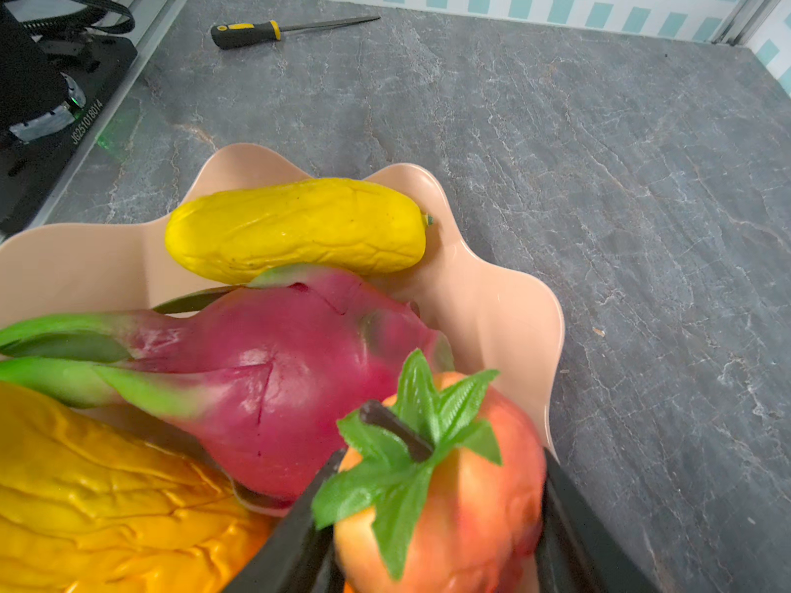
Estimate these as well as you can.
**Question:** How far are the gripper fingertips from the dragon fruit at pixel (292, 347) (metres)?
**Answer:** 0.059 m

